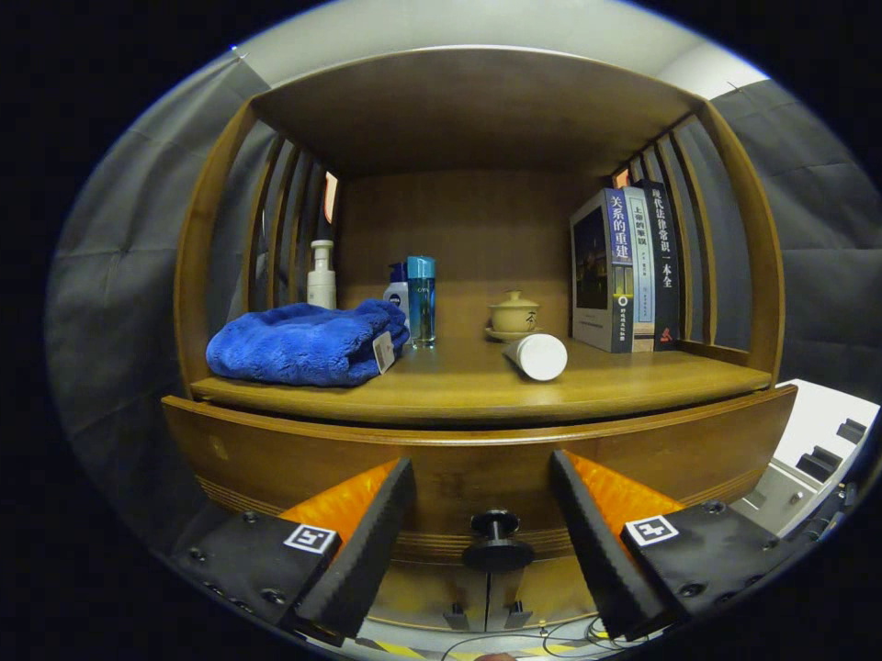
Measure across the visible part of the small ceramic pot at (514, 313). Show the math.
Actual size ≈ 7.0 cm
Edge pixels: (491, 311), (537, 311)
Apparent size = 537 − 491 = 46 px
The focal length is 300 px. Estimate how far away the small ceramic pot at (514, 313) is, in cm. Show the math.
Distance = focal length × actual size ÷ apparent size = 300 × 7.0 ÷ 46 = 45.7 cm
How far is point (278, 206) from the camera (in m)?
0.304
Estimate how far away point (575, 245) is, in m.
0.477
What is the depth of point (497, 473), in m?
0.145
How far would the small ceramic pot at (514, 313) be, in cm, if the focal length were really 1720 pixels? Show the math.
Distance = focal length × actual size ÷ apparent size = 1720 × 7.0 ÷ 46 = 261.7 cm
